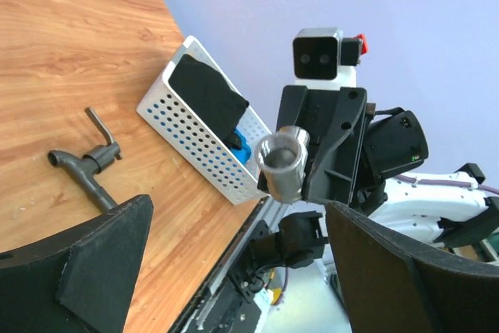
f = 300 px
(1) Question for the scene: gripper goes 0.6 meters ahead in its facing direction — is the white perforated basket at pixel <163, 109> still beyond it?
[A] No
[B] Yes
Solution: A
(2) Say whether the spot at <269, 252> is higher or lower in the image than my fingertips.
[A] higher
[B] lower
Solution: B
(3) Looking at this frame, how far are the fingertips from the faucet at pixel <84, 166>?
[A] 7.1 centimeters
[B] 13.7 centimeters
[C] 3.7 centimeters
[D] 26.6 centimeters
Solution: D
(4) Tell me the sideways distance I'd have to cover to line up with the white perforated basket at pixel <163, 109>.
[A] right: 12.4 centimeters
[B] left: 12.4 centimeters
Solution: B
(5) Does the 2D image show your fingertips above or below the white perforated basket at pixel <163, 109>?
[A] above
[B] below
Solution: B
